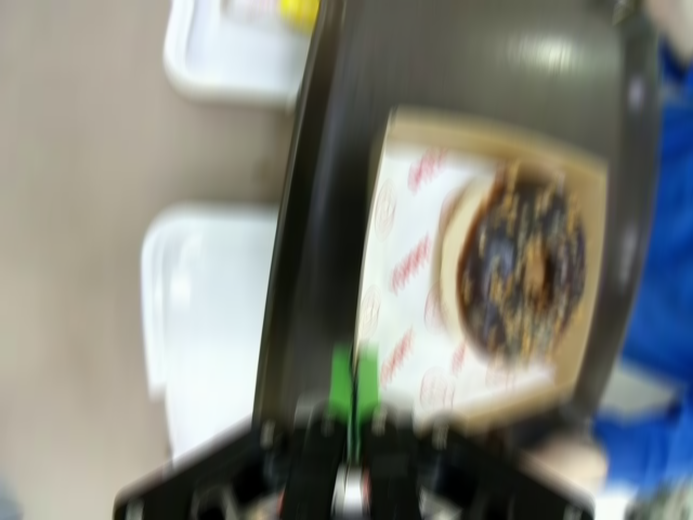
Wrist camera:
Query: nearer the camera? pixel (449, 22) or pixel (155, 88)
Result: pixel (449, 22)
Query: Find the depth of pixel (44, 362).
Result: 0.322 m
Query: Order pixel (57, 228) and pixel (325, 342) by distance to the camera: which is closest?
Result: pixel (325, 342)
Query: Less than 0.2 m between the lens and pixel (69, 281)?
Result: no
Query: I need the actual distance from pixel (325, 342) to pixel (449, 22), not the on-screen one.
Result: 0.176 m
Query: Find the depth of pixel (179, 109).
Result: 0.322 m
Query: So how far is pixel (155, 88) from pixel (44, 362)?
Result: 0.304 m
